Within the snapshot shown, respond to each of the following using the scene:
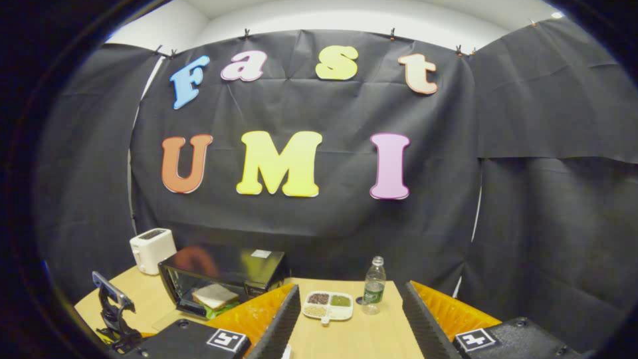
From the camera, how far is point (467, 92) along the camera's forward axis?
773 mm

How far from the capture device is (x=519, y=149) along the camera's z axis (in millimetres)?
509

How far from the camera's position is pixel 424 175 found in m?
0.79

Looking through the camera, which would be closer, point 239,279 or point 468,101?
point 239,279

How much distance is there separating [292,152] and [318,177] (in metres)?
0.16

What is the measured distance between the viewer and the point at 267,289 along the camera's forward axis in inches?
16.69

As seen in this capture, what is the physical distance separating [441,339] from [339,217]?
75.7cm

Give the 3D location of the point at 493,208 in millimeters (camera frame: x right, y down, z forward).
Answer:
(695, 111, 633)

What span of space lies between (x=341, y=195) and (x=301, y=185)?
0.16 m

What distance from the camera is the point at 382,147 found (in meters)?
0.80

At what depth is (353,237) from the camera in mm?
798

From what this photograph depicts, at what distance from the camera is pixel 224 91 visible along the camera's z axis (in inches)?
33.58

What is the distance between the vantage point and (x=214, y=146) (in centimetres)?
84.2

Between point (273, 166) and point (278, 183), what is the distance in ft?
0.26

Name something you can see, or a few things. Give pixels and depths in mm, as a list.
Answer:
- oven [222, 272]: 458 mm

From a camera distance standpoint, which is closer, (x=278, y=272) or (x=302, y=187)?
(x=278, y=272)

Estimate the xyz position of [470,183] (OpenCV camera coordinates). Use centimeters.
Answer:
(65.4, -0.1, 75.4)

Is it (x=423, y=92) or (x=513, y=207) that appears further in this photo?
(x=423, y=92)
